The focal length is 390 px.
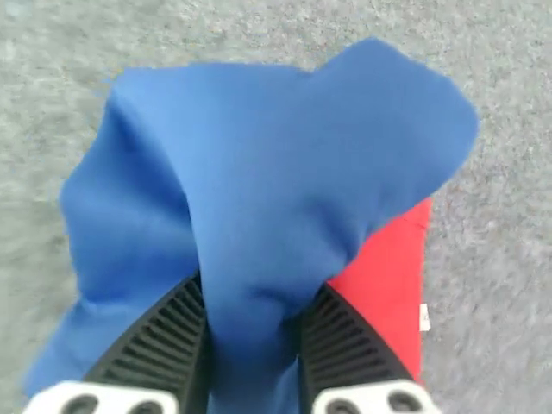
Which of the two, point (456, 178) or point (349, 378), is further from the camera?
point (456, 178)

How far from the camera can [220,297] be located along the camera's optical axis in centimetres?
10.7

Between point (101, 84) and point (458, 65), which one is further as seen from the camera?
point (458, 65)

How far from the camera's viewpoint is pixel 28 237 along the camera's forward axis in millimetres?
181

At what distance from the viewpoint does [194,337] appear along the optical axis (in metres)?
0.10

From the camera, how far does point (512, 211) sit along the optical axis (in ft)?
0.87

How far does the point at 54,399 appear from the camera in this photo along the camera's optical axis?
70 mm

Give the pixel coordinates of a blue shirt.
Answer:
(258, 172)

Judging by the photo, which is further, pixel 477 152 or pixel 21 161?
pixel 477 152

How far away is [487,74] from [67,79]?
273mm

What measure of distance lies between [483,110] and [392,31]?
0.09 meters

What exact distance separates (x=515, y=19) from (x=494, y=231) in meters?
0.17

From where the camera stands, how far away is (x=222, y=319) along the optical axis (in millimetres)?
108

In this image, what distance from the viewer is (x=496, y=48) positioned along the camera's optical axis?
0.954 ft

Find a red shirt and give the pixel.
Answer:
[389, 275]

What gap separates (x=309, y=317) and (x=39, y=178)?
0.15m

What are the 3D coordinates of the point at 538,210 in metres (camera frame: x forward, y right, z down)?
(0.273, 0.178, 0.002)

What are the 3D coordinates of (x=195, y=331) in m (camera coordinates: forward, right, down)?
(0.097, -0.022, 0.031)

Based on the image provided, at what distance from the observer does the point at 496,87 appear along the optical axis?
0.28 m
